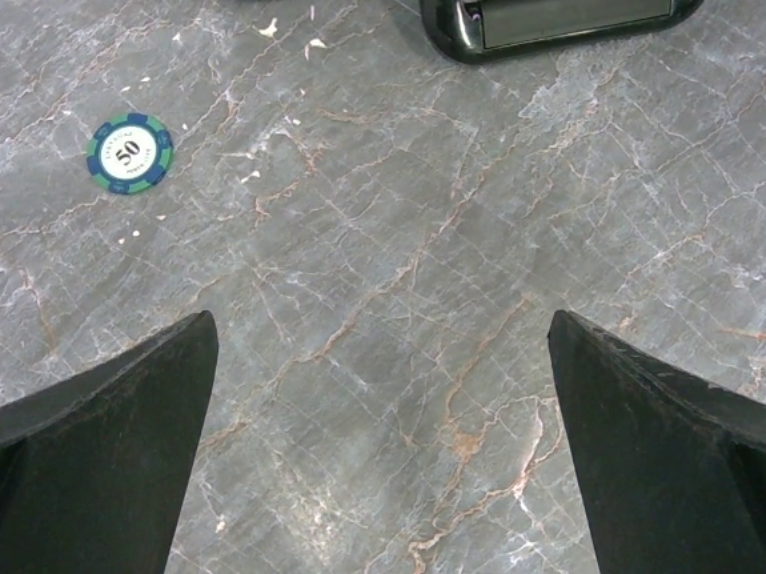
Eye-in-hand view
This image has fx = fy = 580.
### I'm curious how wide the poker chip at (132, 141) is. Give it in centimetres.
4.0 cm

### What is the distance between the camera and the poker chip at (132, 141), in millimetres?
269 mm

